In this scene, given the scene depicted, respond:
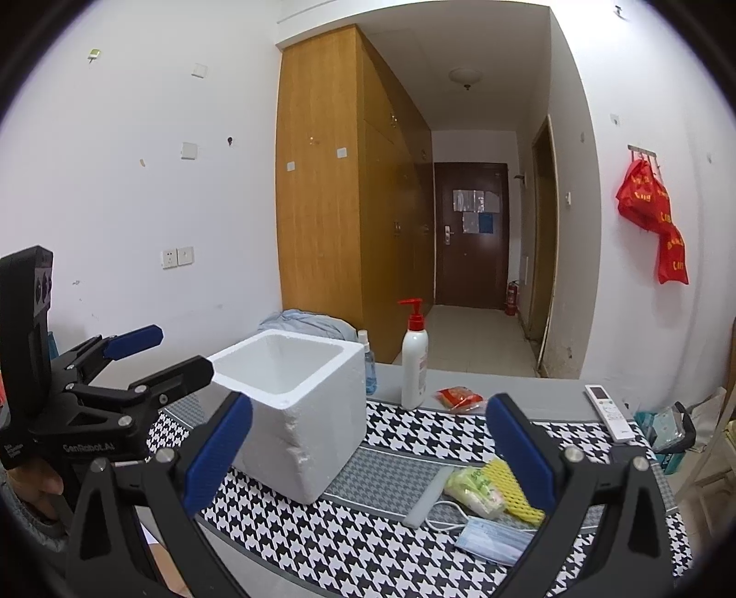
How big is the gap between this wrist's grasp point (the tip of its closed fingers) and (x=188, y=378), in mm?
101

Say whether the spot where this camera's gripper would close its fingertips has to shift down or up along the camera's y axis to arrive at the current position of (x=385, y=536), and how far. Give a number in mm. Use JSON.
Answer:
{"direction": "down", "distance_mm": 216}

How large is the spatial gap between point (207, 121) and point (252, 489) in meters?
1.588

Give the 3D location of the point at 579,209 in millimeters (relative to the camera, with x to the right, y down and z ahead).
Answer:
(1211, -592, 1203)

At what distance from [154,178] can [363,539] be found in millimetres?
1413

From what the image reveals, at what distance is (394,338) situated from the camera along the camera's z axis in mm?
2306

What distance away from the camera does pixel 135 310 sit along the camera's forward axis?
895 mm

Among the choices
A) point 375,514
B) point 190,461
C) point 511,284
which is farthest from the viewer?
point 511,284

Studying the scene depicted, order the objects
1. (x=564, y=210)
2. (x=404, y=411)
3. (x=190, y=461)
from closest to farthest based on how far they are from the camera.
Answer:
(x=190, y=461) < (x=404, y=411) < (x=564, y=210)

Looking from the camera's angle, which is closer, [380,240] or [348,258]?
[348,258]

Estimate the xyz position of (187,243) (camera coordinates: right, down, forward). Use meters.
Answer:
(-0.865, -0.335, 1.118)

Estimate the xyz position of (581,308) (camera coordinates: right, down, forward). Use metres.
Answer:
(1.170, -0.026, 1.228)

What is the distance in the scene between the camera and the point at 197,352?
1.229m

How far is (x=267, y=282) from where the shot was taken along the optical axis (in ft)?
5.557

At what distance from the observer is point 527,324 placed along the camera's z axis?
105.14 inches

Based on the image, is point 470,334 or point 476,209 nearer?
point 470,334

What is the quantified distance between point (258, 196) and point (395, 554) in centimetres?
175.2

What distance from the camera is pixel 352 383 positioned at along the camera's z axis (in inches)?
14.14

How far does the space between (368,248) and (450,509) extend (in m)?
1.527

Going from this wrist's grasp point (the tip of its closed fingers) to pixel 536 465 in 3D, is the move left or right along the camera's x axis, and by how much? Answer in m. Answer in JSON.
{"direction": "right", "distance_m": 0.051}

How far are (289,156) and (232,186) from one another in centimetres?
45.1

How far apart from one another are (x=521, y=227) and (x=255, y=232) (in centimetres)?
321.6

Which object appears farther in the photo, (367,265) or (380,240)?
(380,240)

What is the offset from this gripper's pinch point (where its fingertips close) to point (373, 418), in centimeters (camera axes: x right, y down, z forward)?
(0.7, 15.0, 34.4)

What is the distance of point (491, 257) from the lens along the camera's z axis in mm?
3567

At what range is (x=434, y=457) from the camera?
372 millimetres

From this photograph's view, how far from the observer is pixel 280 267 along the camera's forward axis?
178.6cm
